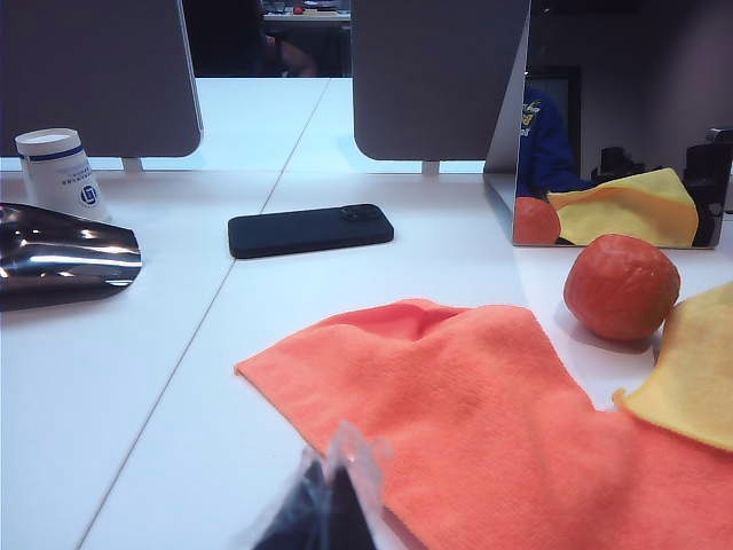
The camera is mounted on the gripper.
Operator: the surface at 286,146 or the surface at 674,123 nearer to camera
Robot: The surface at 674,123.
Operator: From the camera, how far is the surface at 669,363?
Robot: Approx. 32.6 centimetres.
Operator: What depth would a depth sensor at the camera report for the surface at 336,397?
Robot: Approx. 31.2 centimetres.
Operator: Could you estimate how far the surface at 346,102 is from the camera?
Robot: Approx. 107.7 centimetres.
